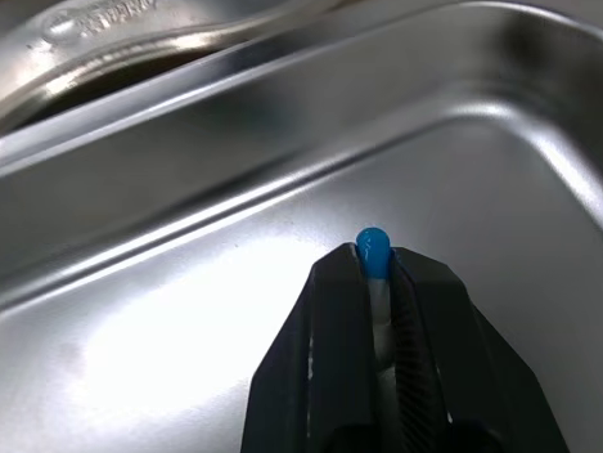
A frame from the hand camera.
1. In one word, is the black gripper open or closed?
Closed
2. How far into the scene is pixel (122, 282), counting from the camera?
11.6 cm
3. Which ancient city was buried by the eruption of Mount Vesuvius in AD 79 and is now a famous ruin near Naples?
The Roman city of Pompeii was buried by that eruption.
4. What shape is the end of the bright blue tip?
Rounded, like a dome
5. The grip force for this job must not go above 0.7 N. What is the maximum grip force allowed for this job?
0.7 N
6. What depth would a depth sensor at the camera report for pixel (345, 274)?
8.2 cm
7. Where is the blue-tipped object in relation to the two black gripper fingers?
Between the two fingers
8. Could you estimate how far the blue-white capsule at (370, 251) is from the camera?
9.5 cm
